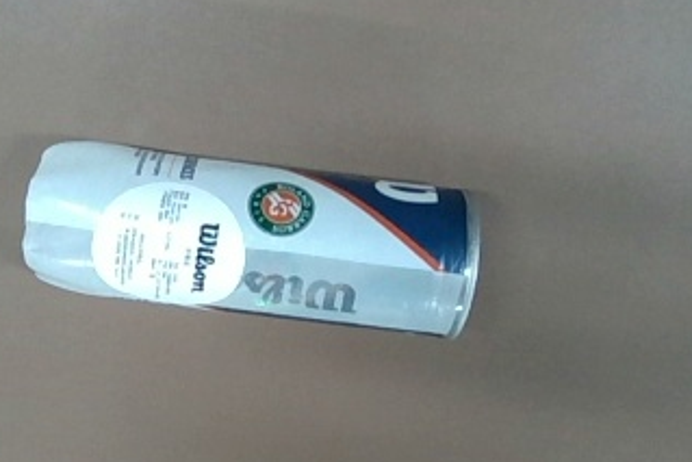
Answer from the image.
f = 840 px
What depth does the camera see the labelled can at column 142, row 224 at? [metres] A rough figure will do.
approximately 0.38 m
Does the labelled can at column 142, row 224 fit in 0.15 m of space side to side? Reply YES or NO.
YES
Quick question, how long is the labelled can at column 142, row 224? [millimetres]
approximately 208 mm
